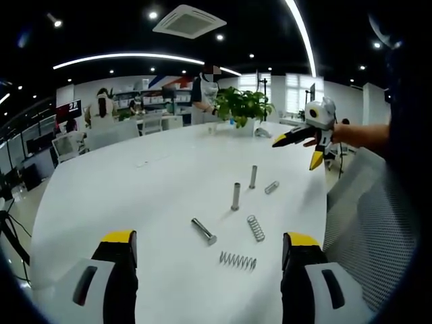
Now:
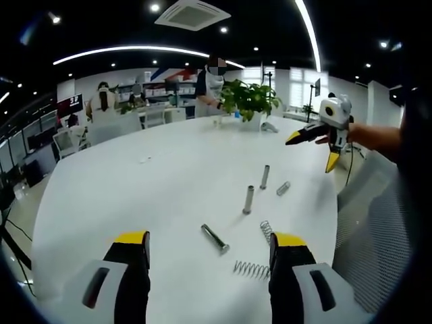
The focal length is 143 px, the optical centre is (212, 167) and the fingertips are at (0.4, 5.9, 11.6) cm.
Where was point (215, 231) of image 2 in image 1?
[203, 224]
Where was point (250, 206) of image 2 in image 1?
[238, 203]
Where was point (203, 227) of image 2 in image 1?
[193, 221]
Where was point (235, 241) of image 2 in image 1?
[222, 234]
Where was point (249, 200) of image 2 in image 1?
[236, 196]
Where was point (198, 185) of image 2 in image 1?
[191, 185]
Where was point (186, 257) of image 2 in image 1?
[176, 247]
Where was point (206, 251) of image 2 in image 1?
[194, 243]
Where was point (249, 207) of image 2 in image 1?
[237, 204]
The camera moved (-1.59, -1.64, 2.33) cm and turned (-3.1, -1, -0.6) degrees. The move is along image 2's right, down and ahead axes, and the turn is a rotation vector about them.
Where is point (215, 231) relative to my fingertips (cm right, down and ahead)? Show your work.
In image 1: (203, 224)
Lens distortion: small
Corrected for the turn = (203, 224) rotated by (3.1, 1, 0.6) degrees = (205, 215)
Disparity in y = 215 - 231 = -16 px
Pixels from centre = 215 - 167 = 48 px
Depth = (focal length * move down - pixels from centre * move ahead) / disparity = (143 * (-1.64) - 48 * 2.33) / (-16) = (-234.52 - 111.84) / (-16) = -346.36 / (-16) = 21.6 cm
Right of the camera ≈ 0.4 cm
Down from the camera ≈ 10.6 cm
From the fingertips = (right, down, depth) - fingertips = (0.4, 10.6, 21.6) - (0.4, 5.9, 11.6) = (0.0, 4.7, 10.0) cm
Between the fingers? no
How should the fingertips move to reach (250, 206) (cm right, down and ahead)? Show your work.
In image 1: (238, 203)
Lens distortion: too large to triangulate
Depth by eye ≈ 24.7 cm
Right of the camera ≈ 6.9 cm
Down from the camera ≈ 7.2 cm
From the fingertips = (right, down, depth) - fingertips = (6.9, 7.2, 24.7) - (0.4, 5.9, 11.6) = (6.5, 1.3, 13.1) cm
Between the fingers? no
